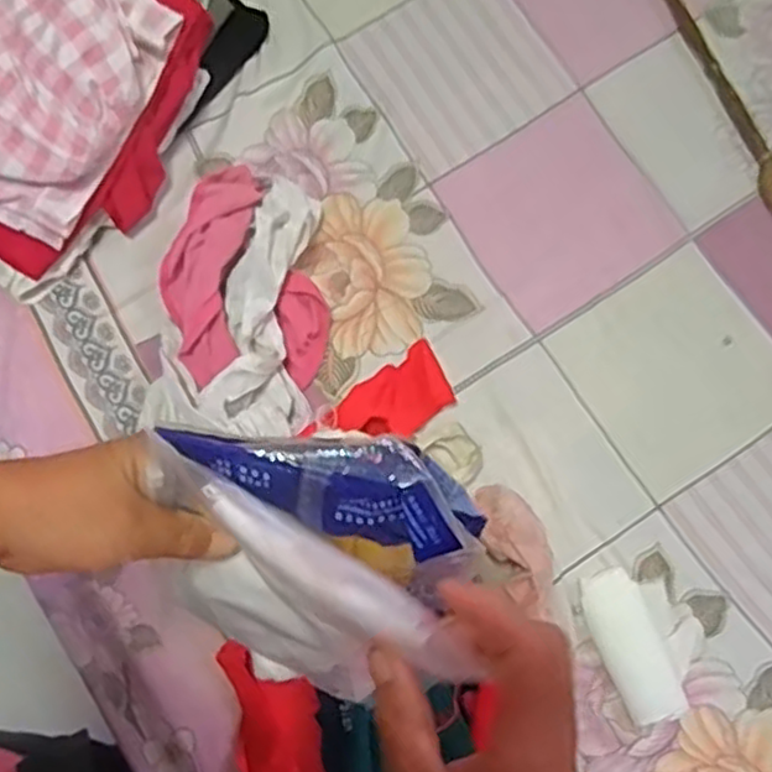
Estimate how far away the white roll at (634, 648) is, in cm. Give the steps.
Endpoints: (612, 567), (686, 713)
Physical size ≈ 14.6 cm
Size in the image = sqrt((686 - 612)^2 + (713 - 567)^2) = 164 px
Focal length ≈ 790 px
Depth = focal length * physical size / size in the image = 790 * 14.6 / 164 = 70.3 cm
